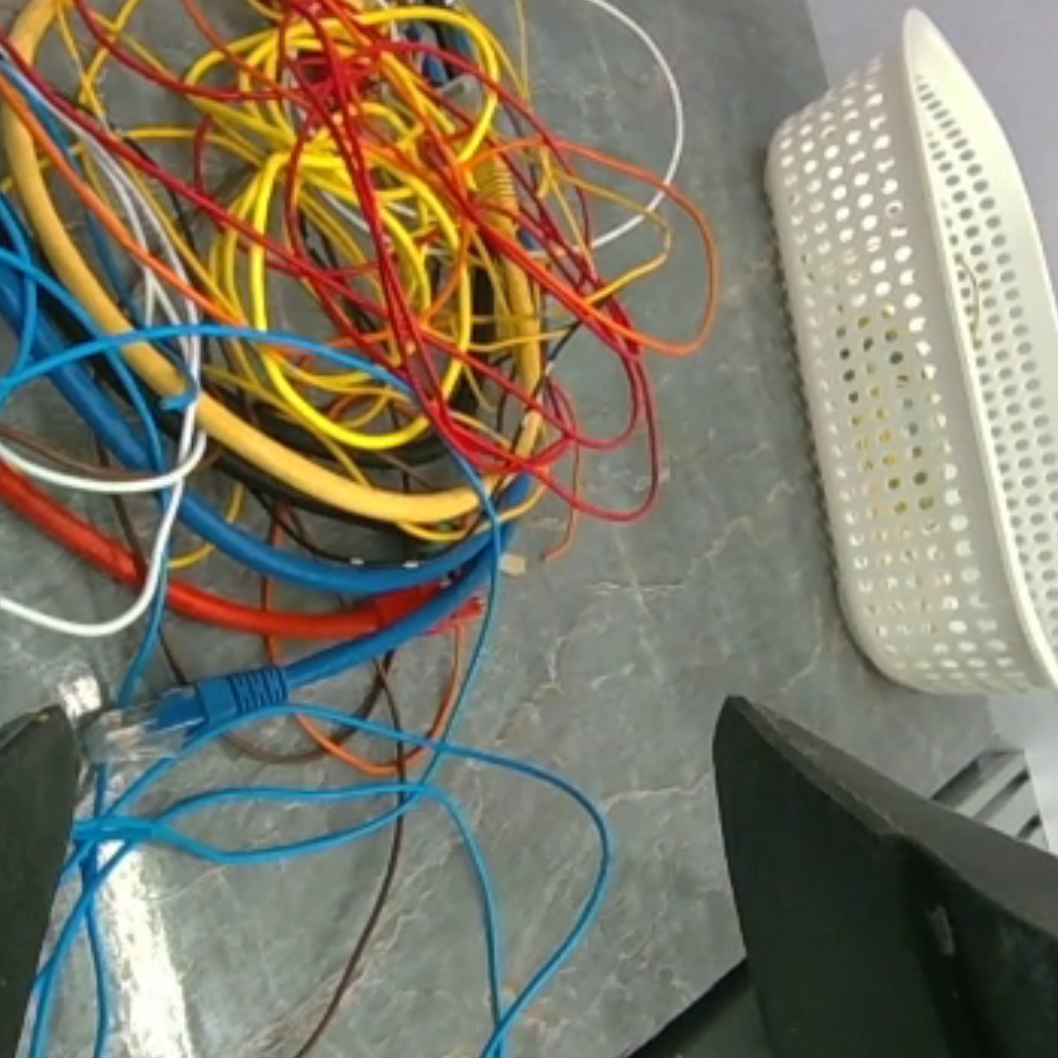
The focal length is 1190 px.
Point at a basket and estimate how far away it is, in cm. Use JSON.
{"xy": [956, 471], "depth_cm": 51.5}
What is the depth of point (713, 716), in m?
0.448
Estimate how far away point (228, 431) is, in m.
0.235
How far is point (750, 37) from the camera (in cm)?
65.2
